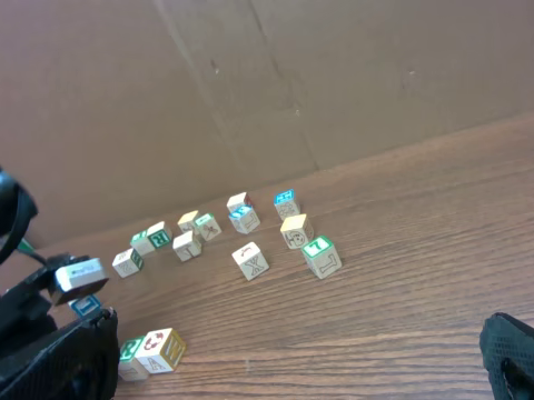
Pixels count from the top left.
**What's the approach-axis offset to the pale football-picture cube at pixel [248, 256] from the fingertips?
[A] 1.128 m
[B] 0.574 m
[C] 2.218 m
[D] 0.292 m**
D

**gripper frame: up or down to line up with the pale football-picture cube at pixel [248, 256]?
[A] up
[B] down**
B

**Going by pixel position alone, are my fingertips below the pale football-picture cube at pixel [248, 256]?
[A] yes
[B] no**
A

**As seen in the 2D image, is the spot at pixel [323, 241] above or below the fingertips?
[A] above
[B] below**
A

